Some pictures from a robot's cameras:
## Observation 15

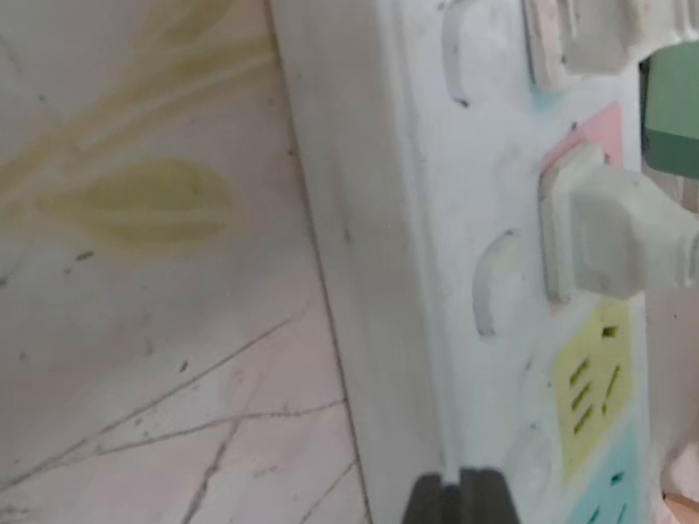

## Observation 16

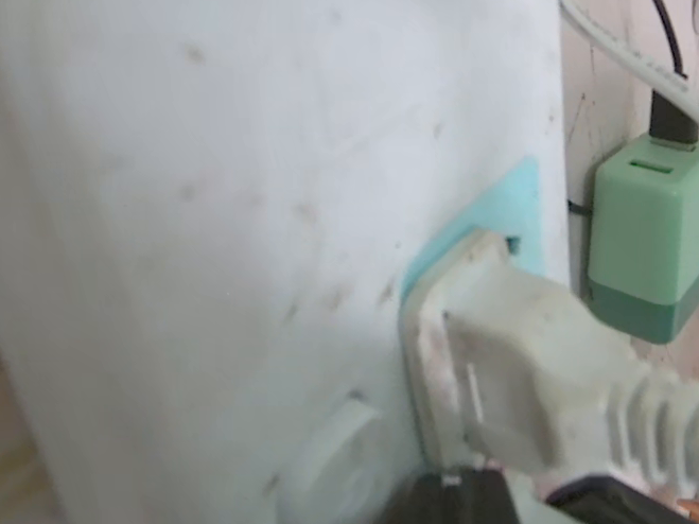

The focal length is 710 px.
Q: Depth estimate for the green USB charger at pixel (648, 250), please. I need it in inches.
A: 7.2
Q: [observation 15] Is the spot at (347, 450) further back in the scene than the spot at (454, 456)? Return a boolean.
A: True
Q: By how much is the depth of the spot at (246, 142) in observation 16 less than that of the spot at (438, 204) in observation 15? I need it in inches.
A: 1.9
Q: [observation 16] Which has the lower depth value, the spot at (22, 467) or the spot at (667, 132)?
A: spot at (22, 467)
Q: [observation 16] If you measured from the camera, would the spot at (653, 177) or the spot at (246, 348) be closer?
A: spot at (246, 348)
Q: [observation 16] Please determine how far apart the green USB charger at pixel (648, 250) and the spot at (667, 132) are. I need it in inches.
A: 1.3
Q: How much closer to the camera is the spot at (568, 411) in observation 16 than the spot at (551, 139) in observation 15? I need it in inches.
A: 2.0
